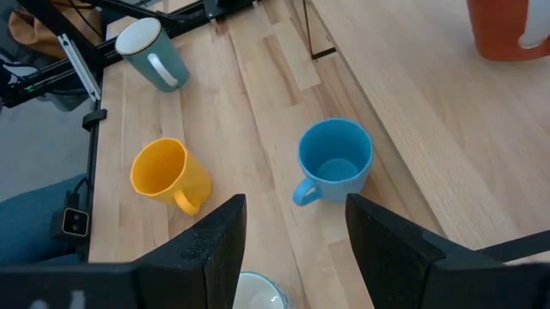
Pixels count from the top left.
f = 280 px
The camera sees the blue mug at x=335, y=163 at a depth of 41.8cm.
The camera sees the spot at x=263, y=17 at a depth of 63.1cm.
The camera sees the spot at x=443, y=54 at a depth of 29.1cm.
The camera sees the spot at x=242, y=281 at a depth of 28.3cm.
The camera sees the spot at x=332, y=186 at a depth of 32.6cm.
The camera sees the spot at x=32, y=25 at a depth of 111.0cm.
